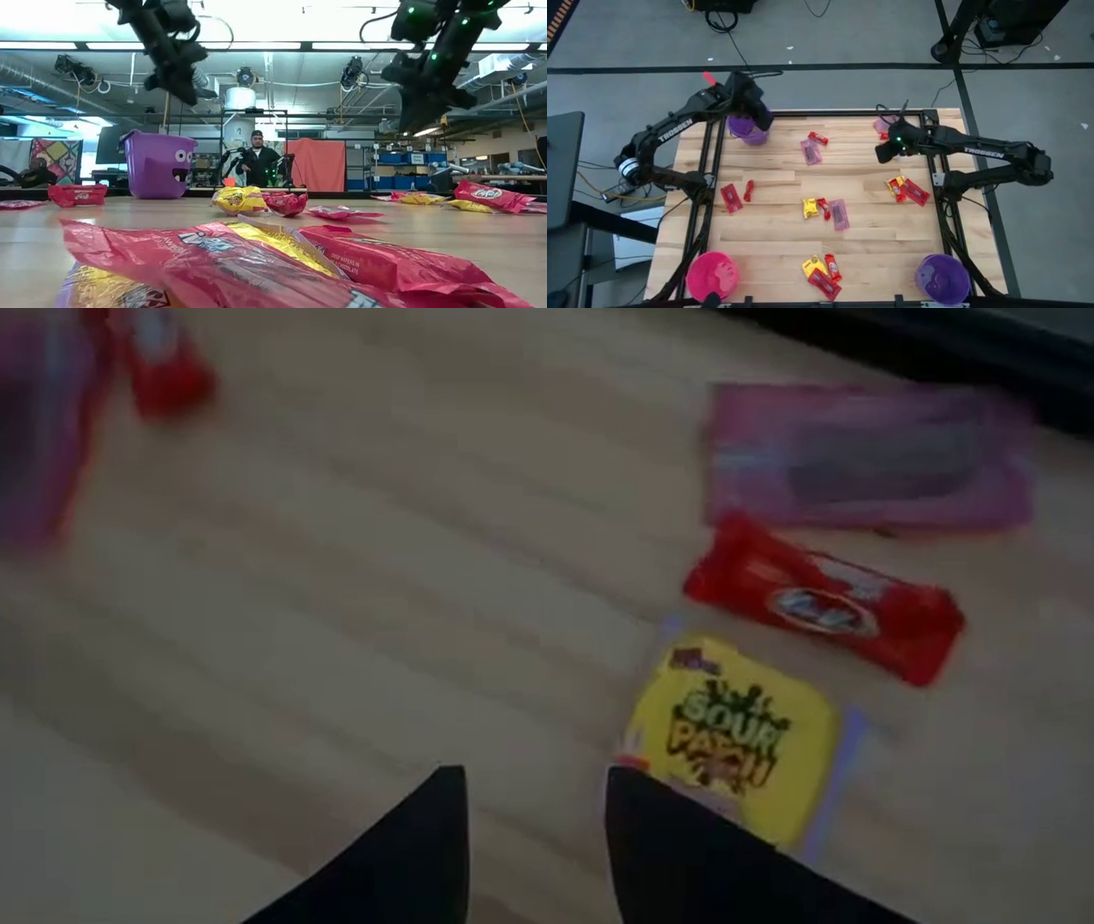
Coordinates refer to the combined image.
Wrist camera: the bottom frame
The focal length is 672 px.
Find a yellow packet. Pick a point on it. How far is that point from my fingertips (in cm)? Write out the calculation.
Where the fingertips would meet: pixel (544, 791), depth ≈ 10.9 cm
Yellow packet: pixel (737, 740), depth ≈ 23.2 cm
Ahead = object depth - fingertip depth = 23.2 - 10.9 = 12.3 cm
Right of the fingertips ≈ 7.9 cm
Down from the fingertips ≈ 0.3 cm
Total distance = sqrt(ahead^2 + right^2 + down^2) = sqrt(12.3^2 + 7.9^2 + 0.3^2) = 14.6 cm
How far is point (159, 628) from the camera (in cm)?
26.9
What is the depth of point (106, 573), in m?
0.28
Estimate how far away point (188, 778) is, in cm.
25.4
